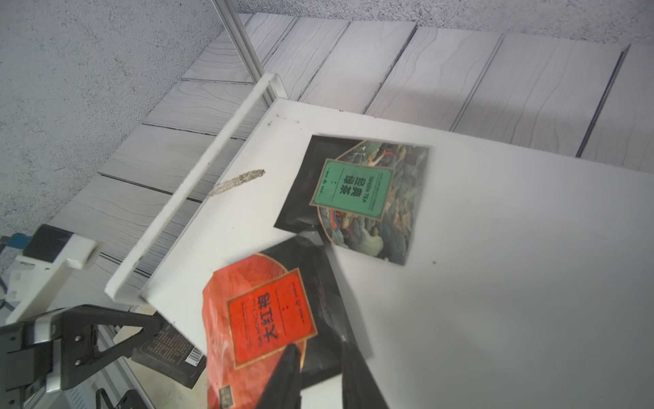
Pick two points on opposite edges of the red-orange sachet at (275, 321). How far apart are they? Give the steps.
Physical size ≈ 8.5 cm
Opposite edges: (207, 348), (340, 296)
Size in the image = √((340 − 207)² + (348 − 296)²) = 143 px
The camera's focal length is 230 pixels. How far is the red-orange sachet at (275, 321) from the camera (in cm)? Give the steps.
Depth = focal length × physical size ÷ size in the image = 230 × 8.5 ÷ 143 = 13.7 cm
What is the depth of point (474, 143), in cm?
15.4
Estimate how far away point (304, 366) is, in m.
0.12
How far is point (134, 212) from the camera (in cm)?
48.9
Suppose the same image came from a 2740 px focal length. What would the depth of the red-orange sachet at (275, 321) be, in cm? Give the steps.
Depth = focal length × physical size ÷ size in the image = 2740 × 8.5 ÷ 143 = 162.9 cm
